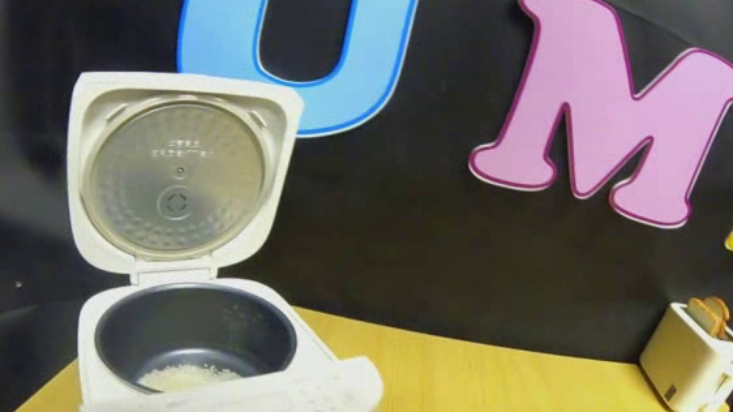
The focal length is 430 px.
pixel of the little rice - (187, 376)
estimated depth of the spot at (133, 317) - 39.8 cm
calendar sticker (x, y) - not in frame
nearer item, the spot at (129, 155) vs the spot at (526, 73) - the spot at (129, 155)
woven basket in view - no
measured depth of the table seen at (412, 391) - 54.1 cm
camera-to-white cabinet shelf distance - white cabinet shelf not found
